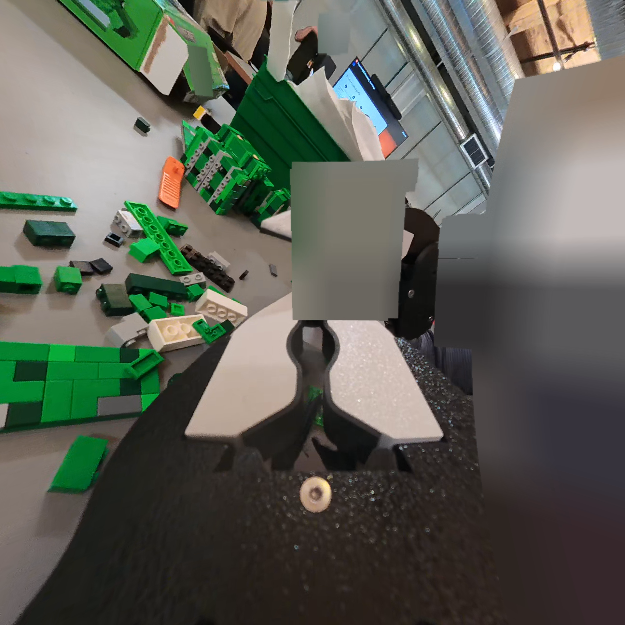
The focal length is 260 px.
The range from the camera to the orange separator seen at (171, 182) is 9.5 in.
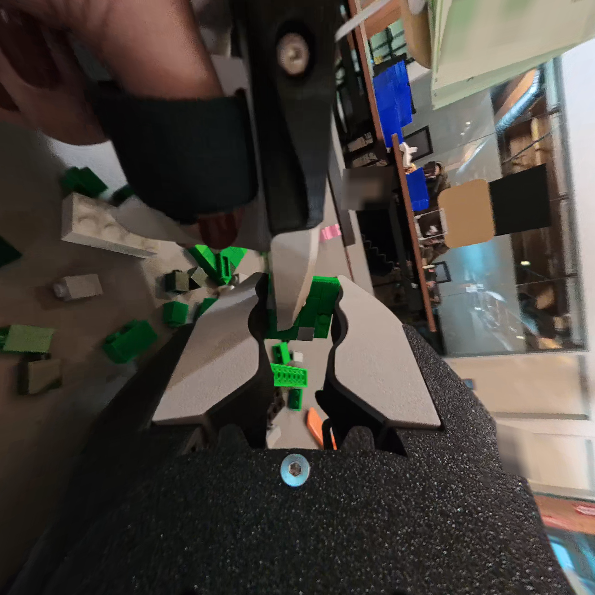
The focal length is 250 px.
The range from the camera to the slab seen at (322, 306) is 4.6 in.
